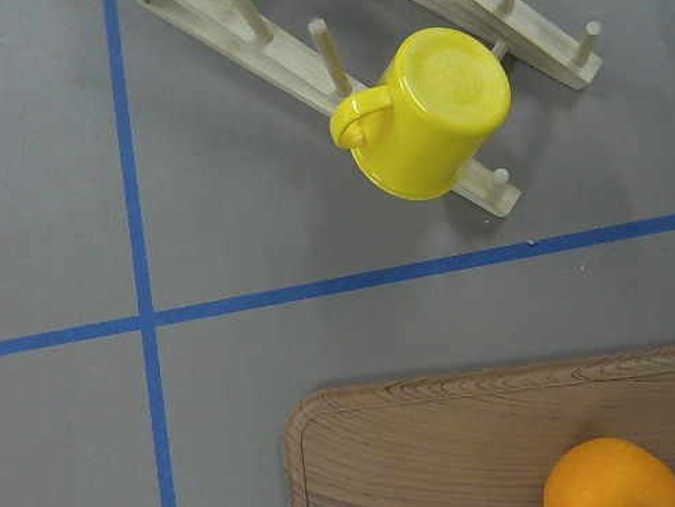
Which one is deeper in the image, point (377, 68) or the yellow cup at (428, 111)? point (377, 68)
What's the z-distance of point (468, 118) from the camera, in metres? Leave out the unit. 0.320
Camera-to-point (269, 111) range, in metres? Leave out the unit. 0.456
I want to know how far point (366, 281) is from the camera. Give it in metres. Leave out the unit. 0.428
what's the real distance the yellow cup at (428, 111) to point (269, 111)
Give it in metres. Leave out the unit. 0.170
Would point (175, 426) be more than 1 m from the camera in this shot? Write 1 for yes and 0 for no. 0
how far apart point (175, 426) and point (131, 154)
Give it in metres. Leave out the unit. 0.194
